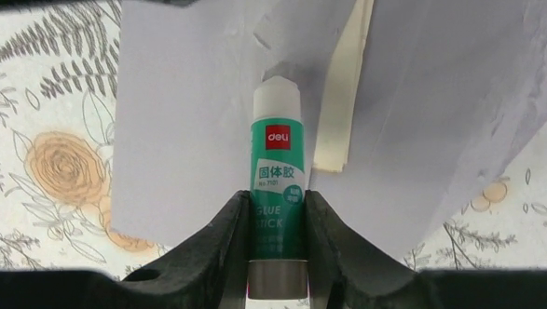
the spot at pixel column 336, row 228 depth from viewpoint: 10.1 cm
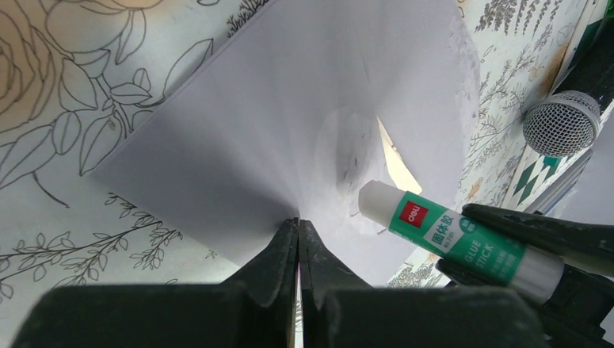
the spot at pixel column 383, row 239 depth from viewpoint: 21.8 cm
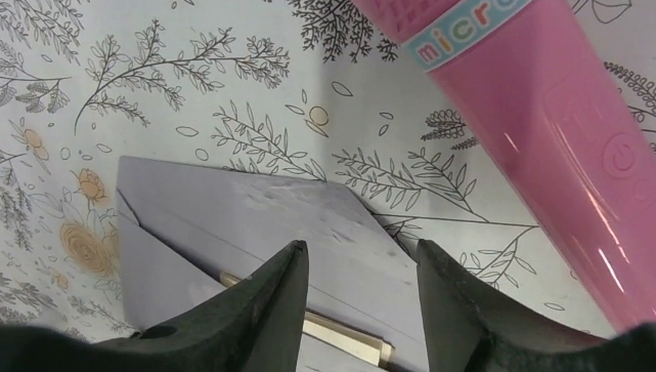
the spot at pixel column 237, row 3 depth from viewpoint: 15.4 cm
